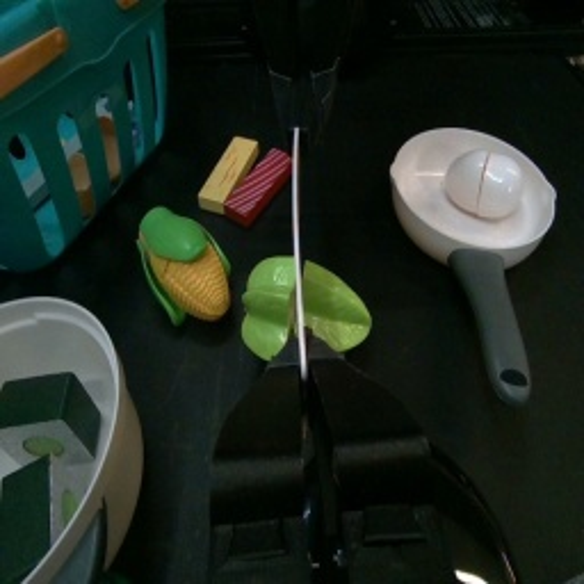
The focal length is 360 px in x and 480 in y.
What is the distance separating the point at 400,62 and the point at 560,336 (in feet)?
1.017

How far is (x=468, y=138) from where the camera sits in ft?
0.978

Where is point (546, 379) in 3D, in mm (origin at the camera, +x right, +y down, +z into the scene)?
(151, 38, 212)

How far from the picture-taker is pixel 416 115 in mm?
368

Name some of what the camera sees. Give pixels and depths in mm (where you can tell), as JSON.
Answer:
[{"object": "knife", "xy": [297, 206]}, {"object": "corn cob", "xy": [183, 261], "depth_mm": 223}, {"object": "white bowl", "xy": [60, 366], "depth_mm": 195}, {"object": "starfruit", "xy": [338, 311]}, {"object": "white pan", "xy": [507, 343], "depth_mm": 183}]

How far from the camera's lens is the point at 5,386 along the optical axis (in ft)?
0.580

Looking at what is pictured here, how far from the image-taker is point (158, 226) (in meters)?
0.234

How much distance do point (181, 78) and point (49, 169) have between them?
9.13 inches

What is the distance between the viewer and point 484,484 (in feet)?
0.597

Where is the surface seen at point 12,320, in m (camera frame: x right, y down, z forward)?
(-0.145, 0.010, 0.183)

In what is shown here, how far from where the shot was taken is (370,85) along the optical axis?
40.1 centimetres

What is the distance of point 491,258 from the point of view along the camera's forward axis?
0.743ft

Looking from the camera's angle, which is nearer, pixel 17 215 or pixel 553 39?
pixel 17 215

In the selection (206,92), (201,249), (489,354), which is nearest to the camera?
(489,354)

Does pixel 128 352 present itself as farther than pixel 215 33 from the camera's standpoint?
No

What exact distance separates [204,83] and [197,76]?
0.68 inches

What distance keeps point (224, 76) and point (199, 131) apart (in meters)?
0.094

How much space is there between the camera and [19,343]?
0.186 metres
